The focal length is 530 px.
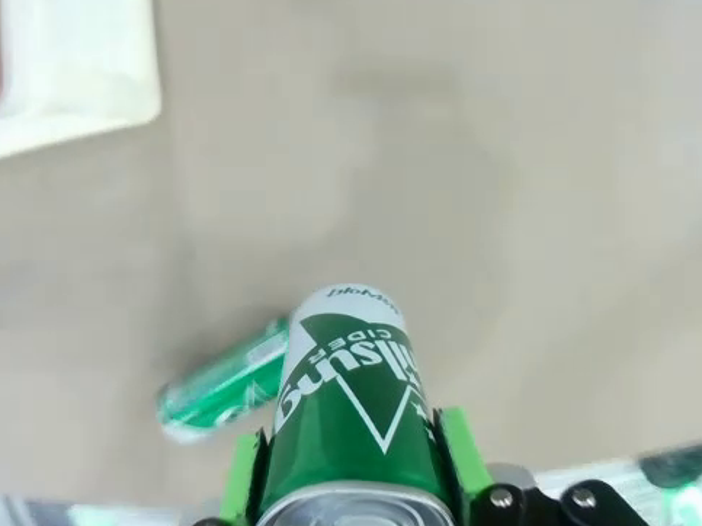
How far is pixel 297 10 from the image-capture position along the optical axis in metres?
0.35

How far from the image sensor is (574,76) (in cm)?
38.4

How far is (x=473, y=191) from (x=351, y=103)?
4.45 inches

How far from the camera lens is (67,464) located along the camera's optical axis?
401 millimetres

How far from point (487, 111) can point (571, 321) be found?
0.19 m

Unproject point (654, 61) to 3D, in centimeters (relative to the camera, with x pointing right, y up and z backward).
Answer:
(26.7, 18.0, -38.8)

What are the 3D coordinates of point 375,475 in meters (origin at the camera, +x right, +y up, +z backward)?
(0.006, -0.047, -0.109)

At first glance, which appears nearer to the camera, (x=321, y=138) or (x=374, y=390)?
(x=374, y=390)

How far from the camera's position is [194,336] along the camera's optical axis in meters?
0.39

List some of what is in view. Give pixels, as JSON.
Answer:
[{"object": "basket", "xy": [47, 80]}]

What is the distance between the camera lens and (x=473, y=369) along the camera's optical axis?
424 millimetres

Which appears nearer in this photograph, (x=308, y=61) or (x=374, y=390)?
(x=374, y=390)

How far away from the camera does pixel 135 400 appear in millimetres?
397

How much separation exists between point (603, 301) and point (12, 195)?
1.642 ft

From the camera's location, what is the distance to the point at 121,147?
35.8cm

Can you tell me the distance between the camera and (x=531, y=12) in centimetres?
37.0

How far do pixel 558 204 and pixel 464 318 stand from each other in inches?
4.78

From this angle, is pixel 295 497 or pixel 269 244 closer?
pixel 295 497
